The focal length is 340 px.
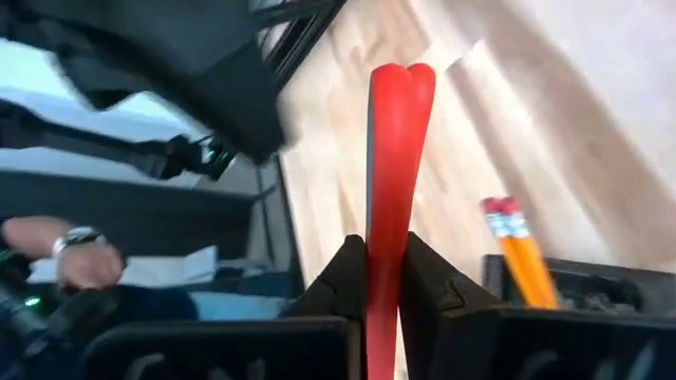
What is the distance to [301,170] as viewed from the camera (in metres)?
0.547

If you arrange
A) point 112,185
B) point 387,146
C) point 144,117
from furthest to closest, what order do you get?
point 144,117, point 112,185, point 387,146

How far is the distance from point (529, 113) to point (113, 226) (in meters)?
2.267

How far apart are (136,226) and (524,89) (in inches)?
89.42

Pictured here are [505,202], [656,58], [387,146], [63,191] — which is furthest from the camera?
[63,191]

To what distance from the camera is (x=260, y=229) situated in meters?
2.460

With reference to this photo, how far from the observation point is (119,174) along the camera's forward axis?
2052 millimetres

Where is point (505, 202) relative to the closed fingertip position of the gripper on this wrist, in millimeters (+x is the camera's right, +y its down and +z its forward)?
(63, -13, 48)

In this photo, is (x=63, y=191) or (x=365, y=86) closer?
(x=365, y=86)

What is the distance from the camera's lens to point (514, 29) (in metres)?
0.302

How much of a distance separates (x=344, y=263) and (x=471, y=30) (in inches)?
13.12

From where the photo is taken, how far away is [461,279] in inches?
2.88

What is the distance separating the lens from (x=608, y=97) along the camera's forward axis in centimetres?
24.3

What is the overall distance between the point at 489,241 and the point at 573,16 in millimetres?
192

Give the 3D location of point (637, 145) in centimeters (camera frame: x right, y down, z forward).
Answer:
(19.6, -3.1, 22.8)

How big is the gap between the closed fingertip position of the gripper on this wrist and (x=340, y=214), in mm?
352

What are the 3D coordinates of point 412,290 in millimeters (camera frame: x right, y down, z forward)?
(14, 20, 70)

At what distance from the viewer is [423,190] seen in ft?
1.186

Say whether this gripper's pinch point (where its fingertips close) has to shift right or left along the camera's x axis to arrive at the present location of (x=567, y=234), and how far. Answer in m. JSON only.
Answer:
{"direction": "right", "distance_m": 0.156}

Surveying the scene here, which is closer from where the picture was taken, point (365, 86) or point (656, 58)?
point (656, 58)

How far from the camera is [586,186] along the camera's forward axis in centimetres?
24.8

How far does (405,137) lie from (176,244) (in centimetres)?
242.0

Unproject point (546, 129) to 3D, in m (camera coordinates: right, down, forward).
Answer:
(0.162, -0.049, 0.273)

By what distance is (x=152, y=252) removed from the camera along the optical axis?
2110 millimetres

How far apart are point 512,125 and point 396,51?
0.596 ft

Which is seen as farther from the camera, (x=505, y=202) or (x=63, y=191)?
(x=63, y=191)

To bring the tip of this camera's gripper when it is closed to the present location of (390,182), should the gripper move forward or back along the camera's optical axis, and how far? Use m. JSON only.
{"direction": "back", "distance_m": 0.031}
